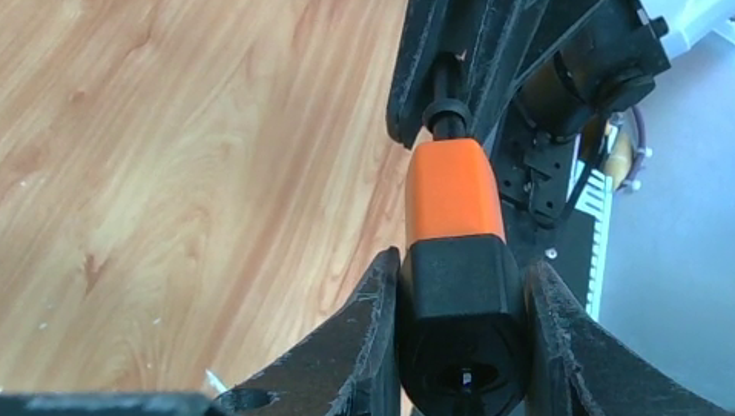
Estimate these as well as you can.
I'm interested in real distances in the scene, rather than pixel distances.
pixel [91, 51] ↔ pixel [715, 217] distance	54 centimeters
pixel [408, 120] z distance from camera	16 centimeters
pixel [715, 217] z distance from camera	59 centimeters
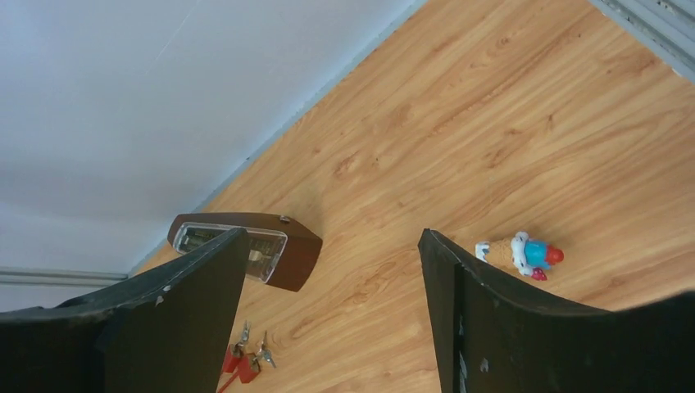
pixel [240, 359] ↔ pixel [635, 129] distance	61 centimeters
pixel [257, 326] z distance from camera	58 centimeters
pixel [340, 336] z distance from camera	48 centimeters
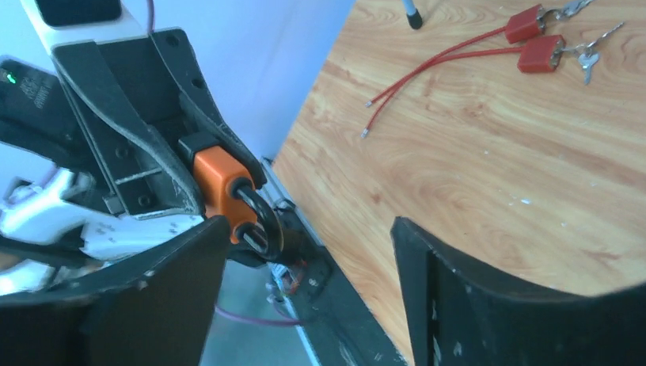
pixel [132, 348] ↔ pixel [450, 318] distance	7 centimeters
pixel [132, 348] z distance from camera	8 centimeters
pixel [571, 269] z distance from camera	28 centimeters
